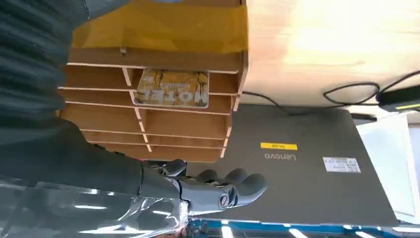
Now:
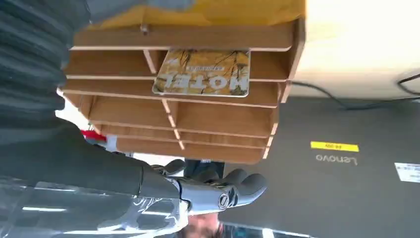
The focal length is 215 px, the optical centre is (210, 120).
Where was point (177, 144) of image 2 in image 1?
[145, 146]
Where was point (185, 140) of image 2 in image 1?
[152, 143]
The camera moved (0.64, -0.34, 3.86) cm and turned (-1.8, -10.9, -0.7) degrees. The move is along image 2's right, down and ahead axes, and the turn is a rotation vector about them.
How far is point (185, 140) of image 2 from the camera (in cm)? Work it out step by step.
Match in image 1: (152, 143)
Lens distortion: small
With the camera's turn undone = (152, 143) rotated by (1.8, 10.9, 0.7) degrees = (194, 135)
Disparity in x = 194 - 185 = 9 px, too small to triangulate
Estimated depth ≈ 25.4 cm
